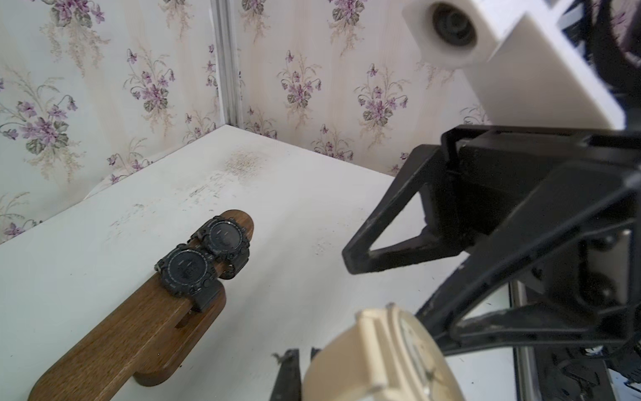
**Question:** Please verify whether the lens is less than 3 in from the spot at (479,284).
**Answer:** no

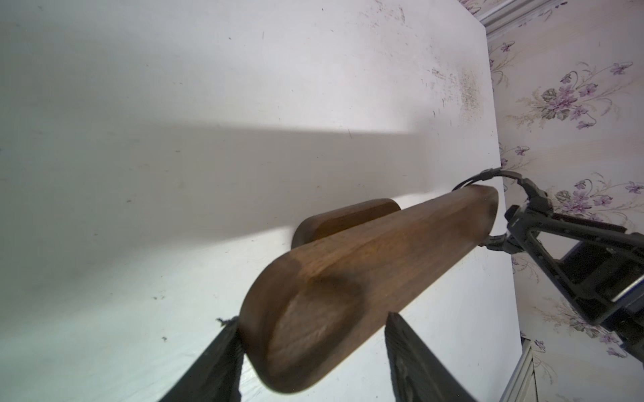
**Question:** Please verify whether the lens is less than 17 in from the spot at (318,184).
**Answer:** yes

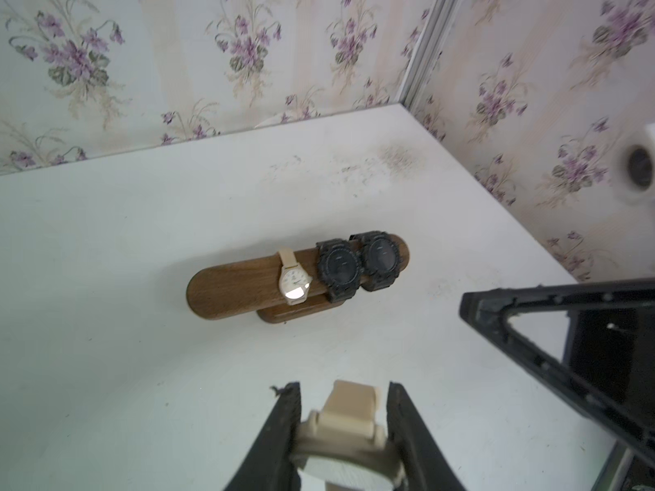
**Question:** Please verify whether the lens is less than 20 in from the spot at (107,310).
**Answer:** yes

